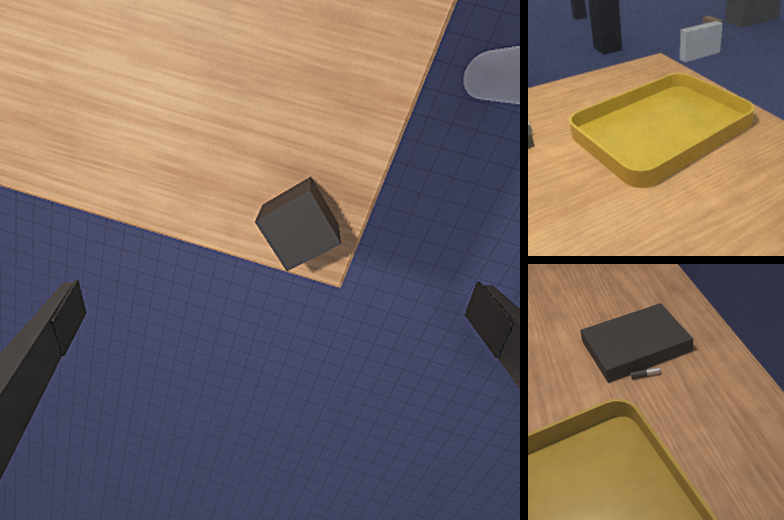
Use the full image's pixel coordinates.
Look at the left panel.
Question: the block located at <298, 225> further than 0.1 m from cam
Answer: Yes

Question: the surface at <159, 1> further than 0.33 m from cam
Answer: No

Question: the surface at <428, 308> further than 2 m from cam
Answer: No

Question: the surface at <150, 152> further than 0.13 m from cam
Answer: Yes

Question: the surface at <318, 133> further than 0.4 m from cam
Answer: No

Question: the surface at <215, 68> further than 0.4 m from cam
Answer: No

